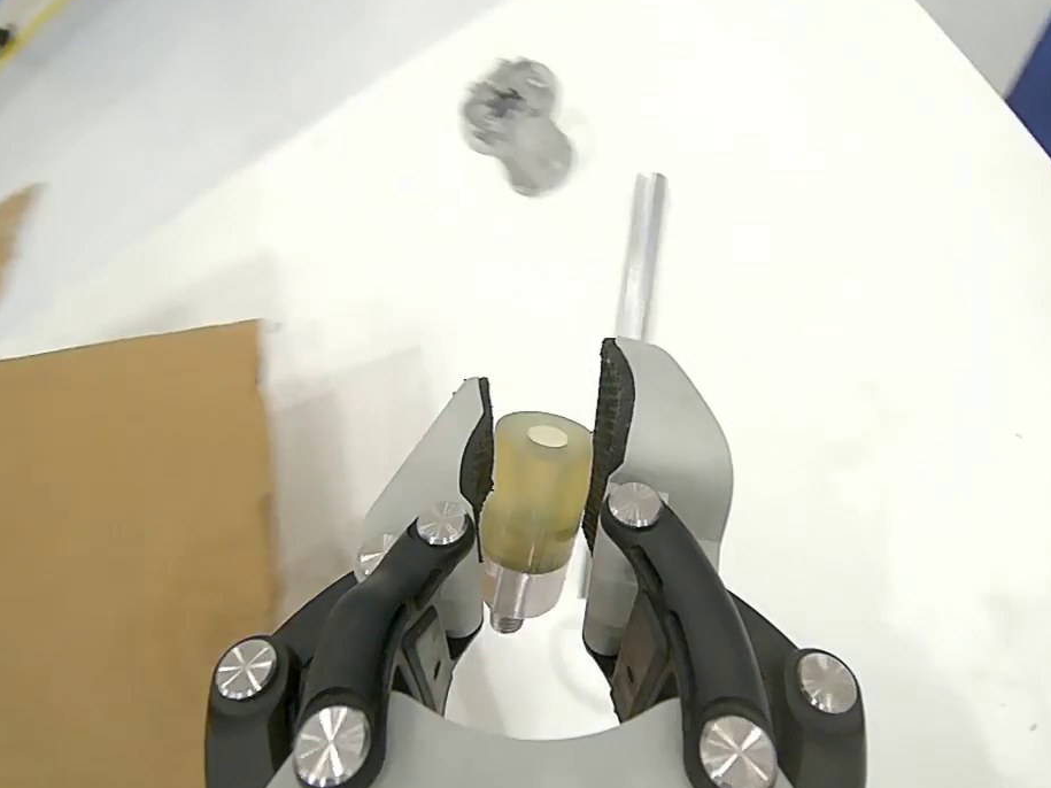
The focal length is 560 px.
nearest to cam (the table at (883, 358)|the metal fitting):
The table
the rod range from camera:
11.4 inches
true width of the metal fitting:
2.0 inches
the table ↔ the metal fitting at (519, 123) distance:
8.5 inches
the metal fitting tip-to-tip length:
2.8 inches
